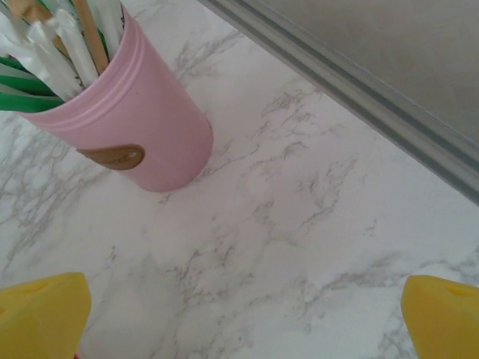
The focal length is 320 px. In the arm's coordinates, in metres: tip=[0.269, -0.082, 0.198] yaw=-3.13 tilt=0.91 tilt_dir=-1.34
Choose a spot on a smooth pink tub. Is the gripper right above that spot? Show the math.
Smooth pink tub: pixel (134, 121)
Going straight down, the gripper lands at: (310, 309)
Gap right in the image ≈ -0.105 m
Gap up in the image ≈ 0.123 m
Image right, in the arm's axes = (cos(yaw), sin(yaw)) = (cos(-3.13), sin(-3.13)) = (-1.000, -0.012)
Image up, in the arm's axes = (-sin(yaw), cos(yaw)) = (0.012, -1.000)
Move = gap right × image right + gap up × image up = -0.105 × (-1.000, -0.012) + 0.123 × (0.012, -1.000) = (0.106, -0.122) m
Target = tip + move = (0.269, -0.082) + (0.106, -0.122) = (0.375, -0.204) m
Distance to move = √(0.106² + (-0.122)²) = 0.162 m
Lined up (within 0.02 m)? 0.162 ≥ 0.02, so no
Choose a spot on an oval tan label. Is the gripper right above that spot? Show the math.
Oval tan label: pixel (126, 156)
Going straight down, the gripper lands at: (310, 309)
Gap right in the image ≈ -0.127 m
Gap up in the image ≈ 0.109 m
Image right, in the arm's axes = (cos(yaw), sin(yaw)) = (cos(-3.13), sin(-3.13)) = (-1.000, -0.012)
Image up, in the arm's axes = (-sin(yaw), cos(yaw)) = (0.012, -1.000)
Move = gap right × image right + gap up × image up = -0.127 × (-1.000, -0.012) + 0.109 × (0.012, -1.000) = (0.128, -0.107) m
Target = tip + move = (0.269, -0.082) + (0.128, -0.107) = (0.397, -0.189) m
Distance to move = √(0.128² + (-0.107)²) = 0.167 m
Lined up (within 0.02 m)? 0.167 ≥ 0.02, so no
